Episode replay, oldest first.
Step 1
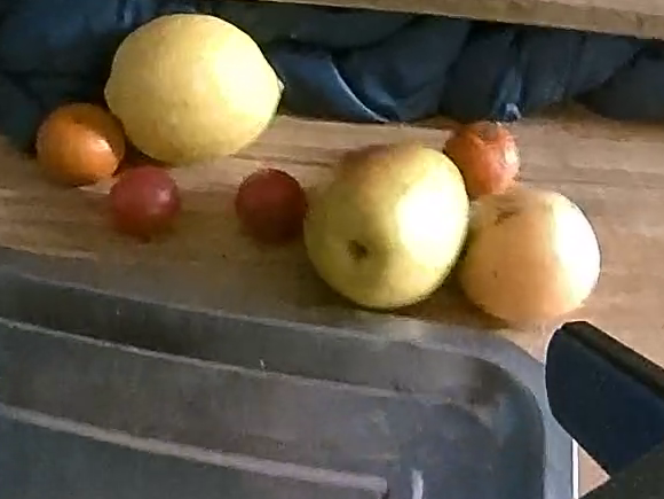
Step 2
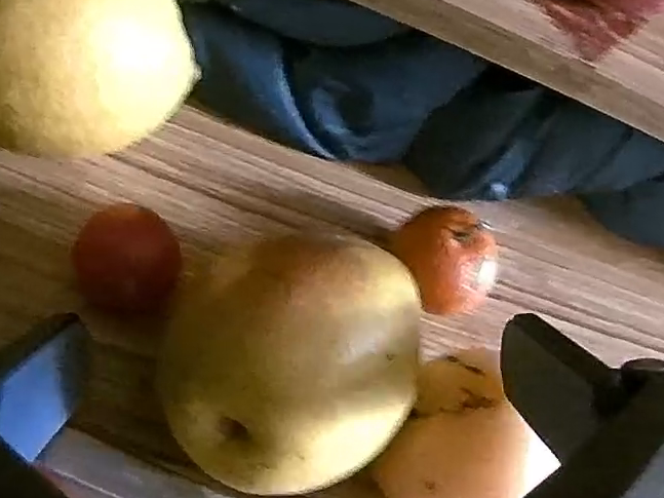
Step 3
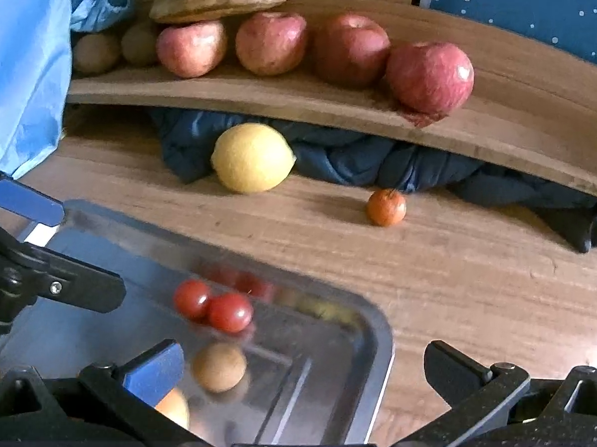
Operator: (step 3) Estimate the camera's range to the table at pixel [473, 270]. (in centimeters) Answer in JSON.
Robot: {"answer_cm": 25.8}
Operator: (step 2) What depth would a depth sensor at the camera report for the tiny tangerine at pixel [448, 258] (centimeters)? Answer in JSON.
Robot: {"answer_cm": 19.4}
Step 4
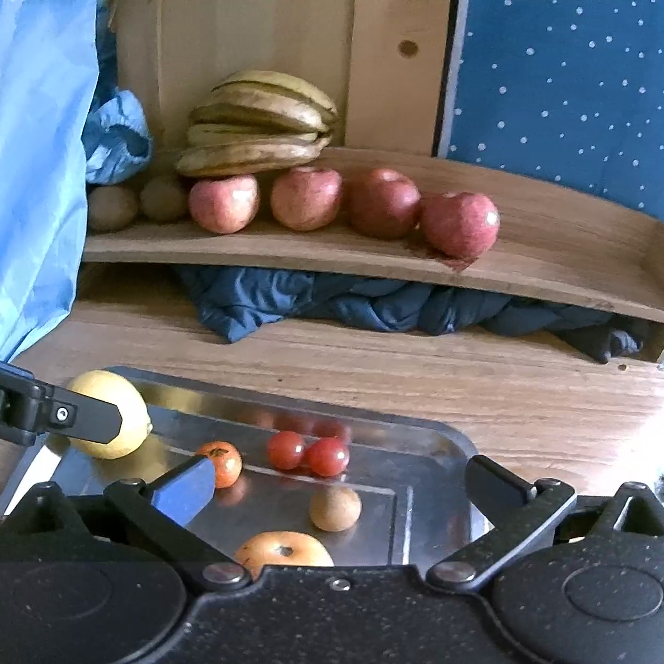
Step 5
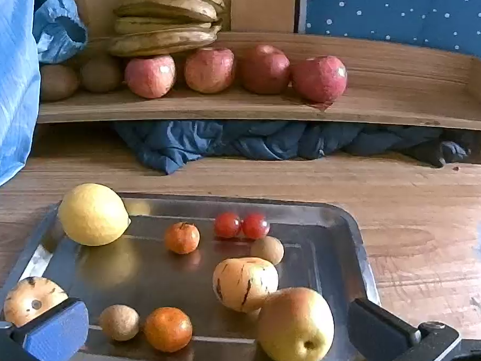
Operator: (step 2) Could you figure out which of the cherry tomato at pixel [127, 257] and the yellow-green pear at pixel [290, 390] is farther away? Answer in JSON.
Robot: {"answer": "cherry tomato"}
